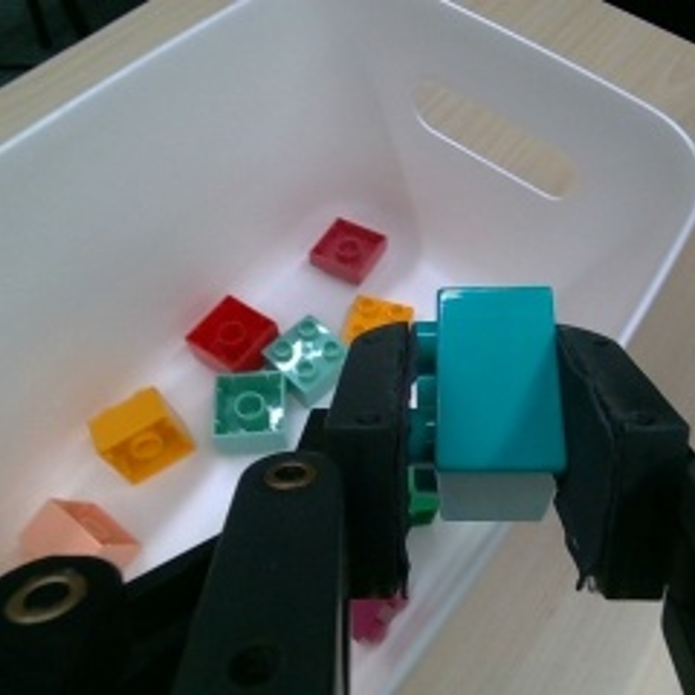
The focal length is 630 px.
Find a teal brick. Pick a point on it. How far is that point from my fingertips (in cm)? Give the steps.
Where the fingertips would meet: pixel (482, 389), depth ~ 11.4 cm
Teal brick: pixel (496, 372), depth ~ 9.0 cm
Forward = object depth - fingertip depth = 9.0 - 11.4 = -2.4 cm
Right of the fingertips ~ 0.0 cm
Down from the fingertips ~ -0.4 cm
Straight-line distance = sqrt(forward**2 + right**2 + down**2) = sqrt((-2.4)**2 + 0.0**2 + (-0.4)**2) = 2.4 cm
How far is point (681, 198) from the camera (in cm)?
21.6
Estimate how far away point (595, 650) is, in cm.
27.1
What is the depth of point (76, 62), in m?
0.43
